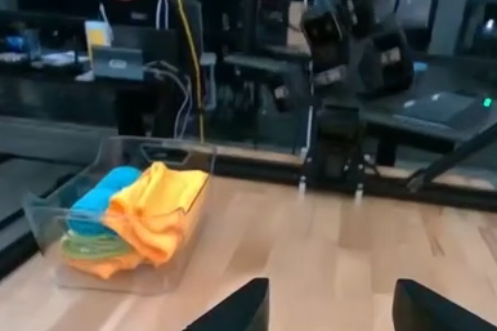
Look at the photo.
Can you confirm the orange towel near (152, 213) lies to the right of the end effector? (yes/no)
no
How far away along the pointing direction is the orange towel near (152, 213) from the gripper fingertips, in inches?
14.7 inches
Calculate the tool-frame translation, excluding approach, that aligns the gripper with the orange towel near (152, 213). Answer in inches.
left 7.2 inches, down 3.8 inches
